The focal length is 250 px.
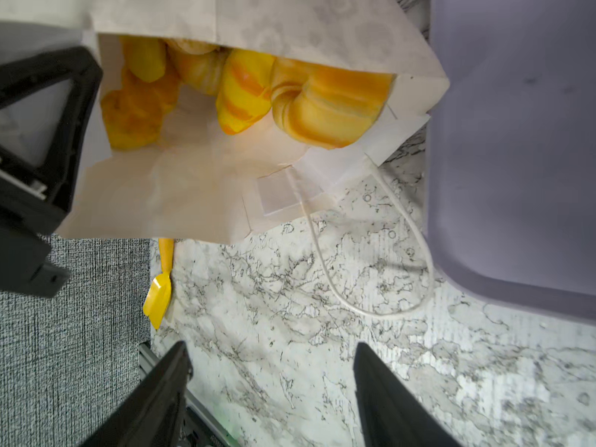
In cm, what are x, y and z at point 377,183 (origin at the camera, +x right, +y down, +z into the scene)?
(5.7, -2.9, 19.3)

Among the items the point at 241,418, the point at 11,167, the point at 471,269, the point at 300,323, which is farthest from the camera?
the point at 241,418

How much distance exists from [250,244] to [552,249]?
9.08 inches

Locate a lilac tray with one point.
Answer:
[544, 155]

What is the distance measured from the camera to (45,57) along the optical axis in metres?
0.088

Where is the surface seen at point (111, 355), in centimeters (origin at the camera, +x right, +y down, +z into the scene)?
(-38.4, 25.4, 48.3)

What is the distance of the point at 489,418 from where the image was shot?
0.160 metres

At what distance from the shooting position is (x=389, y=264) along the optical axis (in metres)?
0.190

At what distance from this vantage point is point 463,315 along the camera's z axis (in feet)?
0.540

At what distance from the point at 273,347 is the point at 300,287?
2.97 inches

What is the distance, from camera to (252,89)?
154 mm

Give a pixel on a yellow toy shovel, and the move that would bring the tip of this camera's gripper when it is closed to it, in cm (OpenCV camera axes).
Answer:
(159, 295), offset (-22.8, 6.7, 31.5)

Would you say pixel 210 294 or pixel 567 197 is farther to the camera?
pixel 210 294

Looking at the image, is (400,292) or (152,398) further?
(400,292)

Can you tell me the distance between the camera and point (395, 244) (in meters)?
0.187

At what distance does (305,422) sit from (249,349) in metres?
0.087

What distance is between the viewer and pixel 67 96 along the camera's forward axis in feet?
0.345

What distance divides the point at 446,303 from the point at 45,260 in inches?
8.43

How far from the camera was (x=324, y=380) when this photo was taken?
229 mm
